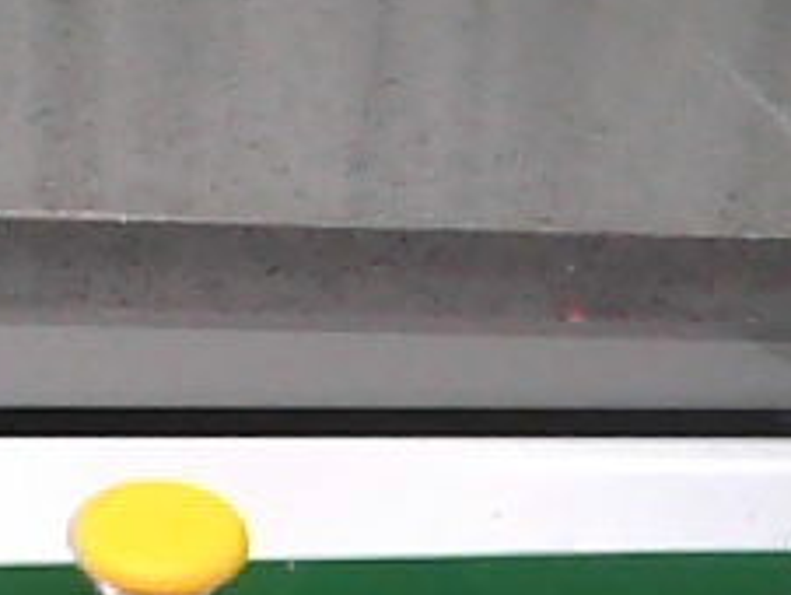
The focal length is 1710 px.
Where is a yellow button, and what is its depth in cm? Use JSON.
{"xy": [162, 540], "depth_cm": 36.9}
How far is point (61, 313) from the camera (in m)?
0.62
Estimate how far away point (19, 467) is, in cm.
63.6
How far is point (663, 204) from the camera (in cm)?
66.7
